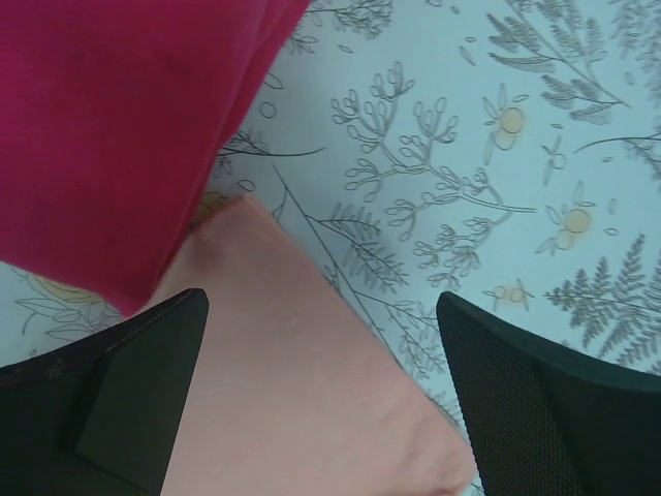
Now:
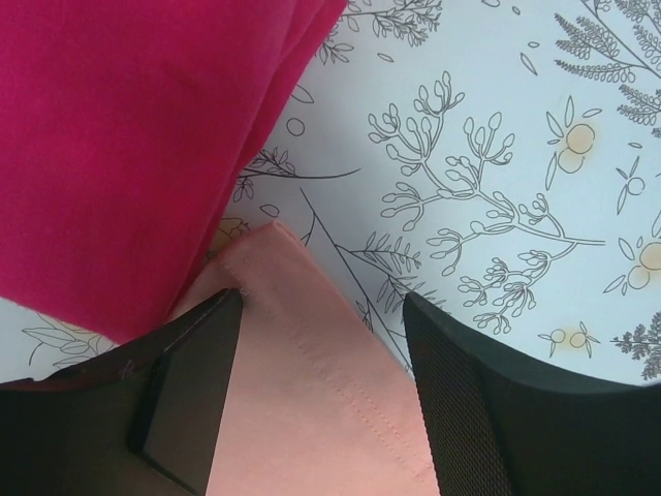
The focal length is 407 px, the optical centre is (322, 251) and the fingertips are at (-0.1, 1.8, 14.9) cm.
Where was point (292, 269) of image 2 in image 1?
[267, 238]
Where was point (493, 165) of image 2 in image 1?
[439, 143]
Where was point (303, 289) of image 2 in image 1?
[276, 256]
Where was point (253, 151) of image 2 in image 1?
[230, 133]
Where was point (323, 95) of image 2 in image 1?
[292, 82]
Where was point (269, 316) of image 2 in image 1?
[245, 282]
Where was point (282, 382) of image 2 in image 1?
[257, 345]
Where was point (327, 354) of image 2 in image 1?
[300, 318]
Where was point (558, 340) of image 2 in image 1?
[500, 296]
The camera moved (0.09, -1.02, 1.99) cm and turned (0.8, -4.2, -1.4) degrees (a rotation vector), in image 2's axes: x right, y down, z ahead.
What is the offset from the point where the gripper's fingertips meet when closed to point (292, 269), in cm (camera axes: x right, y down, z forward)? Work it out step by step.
In image 1: (267, 238)
Lens distortion: small
Without the rotation = (267, 238) rotated by (-0.8, 4.2, 1.4) degrees = (297, 243)
Shift in y = 243 − 269 = -26 px
Pixels from centre = 243 − 251 = -8 px
Depth = (focal length × move down − pixels from centre × move ahead) ÷ shift = (407 × (-1.02) − (-8) × 1.99) ÷ (-26) = (-415.14 − (-15.92)) ÷ (-26) = -399.22 ÷ (-26) = 15.4 cm
Right of the camera = (x − centre x) × depth ÷ focal length = (292 − 322) × 15.4 ÷ 407 = -1.1 cm
Down from the camera = (y − centre y) × depth ÷ focal length = (269 − 251) × 15.4 ÷ 407 = 0.7 cm
From the fingertips = (right, down, depth) − fingertips = (-1.1, 0.7, 15.4) − (-0.1, 1.8, 14.9) = (-1.0, -1.1, 0.5) cm
Between the fingers? maybe
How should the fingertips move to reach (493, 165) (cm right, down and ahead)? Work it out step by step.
In image 1: (439, 143)
Lens distortion: small
Without the rotation = (439, 143) rotated by (-0.8, 4.2, 1.4) degrees = (474, 150)
Shift in x = 474 − 493 = -19 px
Pixels from centre = 474 − 322 = 152 px
Depth = (focal length × move right − pixels from centre × move ahead) ÷ shift = (407 × 0.09 − 152 × 1.99) ÷ (-19) = (36.63 − 302.48) ÷ (-19) = -265.85 ÷ (-19) = 14.0 cm
Right of the camera = (x − centre x) × depth ÷ focal length = (493 − 322) × 14.0 ÷ 407 = 5.9 cm
Down from the camera = (y − centre y) × depth ÷ focal length = (165 − 251) × 14.0 ÷ 407 = -3.0 cm
From the fingertips = (right, down, depth) − fingertips = (5.9, -3.0, 14.0) − (-0.1, 1.8, 14.9) = (6.0, -4.8, -0.9) cm
Between the fingers? no
